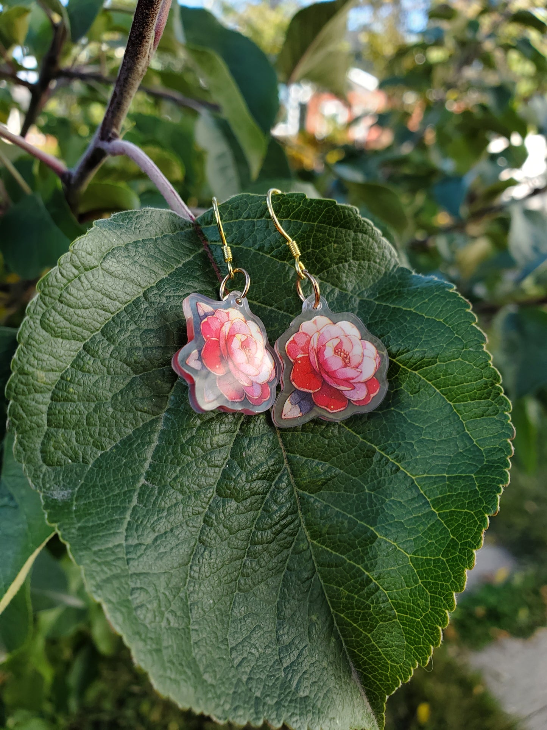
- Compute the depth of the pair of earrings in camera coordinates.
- Somewhere near 13.8 cm.
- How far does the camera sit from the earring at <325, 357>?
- It's 13.9 cm away.
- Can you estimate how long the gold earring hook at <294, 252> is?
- close to 2.2 cm
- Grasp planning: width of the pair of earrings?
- 3.9 cm
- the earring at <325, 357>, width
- Close to 1.8 cm.
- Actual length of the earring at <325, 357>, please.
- I'd put the earring at <325, 357> at 4.2 cm.
